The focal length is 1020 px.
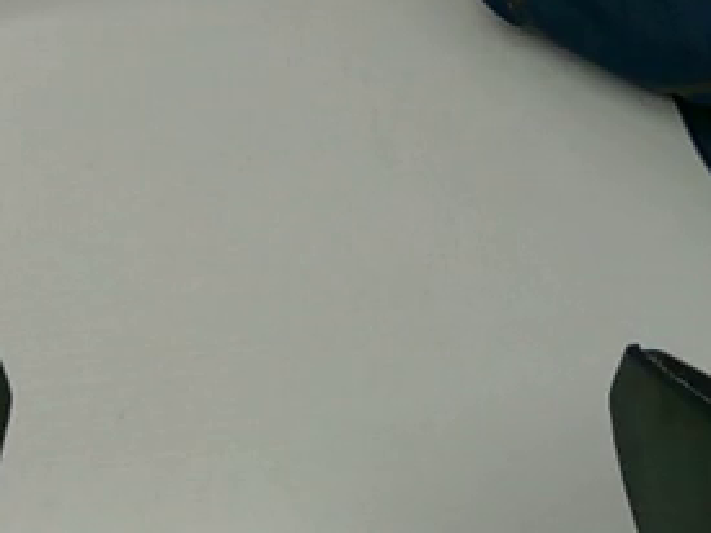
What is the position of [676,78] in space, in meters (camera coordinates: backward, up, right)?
(-0.456, 0.083, 0.142)

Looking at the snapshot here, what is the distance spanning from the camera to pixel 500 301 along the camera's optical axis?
0.46 meters

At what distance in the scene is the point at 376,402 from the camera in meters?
0.44

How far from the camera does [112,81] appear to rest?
54.1 cm

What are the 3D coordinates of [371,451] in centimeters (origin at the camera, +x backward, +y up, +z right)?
(-42.6, -7.6, 0.6)

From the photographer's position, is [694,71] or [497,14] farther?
[497,14]

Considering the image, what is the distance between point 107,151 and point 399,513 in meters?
0.24

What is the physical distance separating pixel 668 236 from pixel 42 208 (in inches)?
11.81

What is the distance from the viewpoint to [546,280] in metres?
0.46

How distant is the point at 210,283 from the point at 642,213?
7.88 inches

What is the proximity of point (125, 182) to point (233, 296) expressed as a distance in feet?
0.30

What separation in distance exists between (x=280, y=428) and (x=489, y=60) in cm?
21.8

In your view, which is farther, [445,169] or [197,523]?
[445,169]

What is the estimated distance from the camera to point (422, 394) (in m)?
0.44

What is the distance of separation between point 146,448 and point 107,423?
0.02 meters

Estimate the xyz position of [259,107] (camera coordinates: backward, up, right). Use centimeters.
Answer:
(-52.2, 8.2, -5.0)

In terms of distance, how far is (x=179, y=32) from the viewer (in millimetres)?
554

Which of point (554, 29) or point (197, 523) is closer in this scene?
point (197, 523)

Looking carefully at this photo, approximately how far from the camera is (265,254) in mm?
478

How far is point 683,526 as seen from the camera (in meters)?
0.12

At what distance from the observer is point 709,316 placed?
441 millimetres
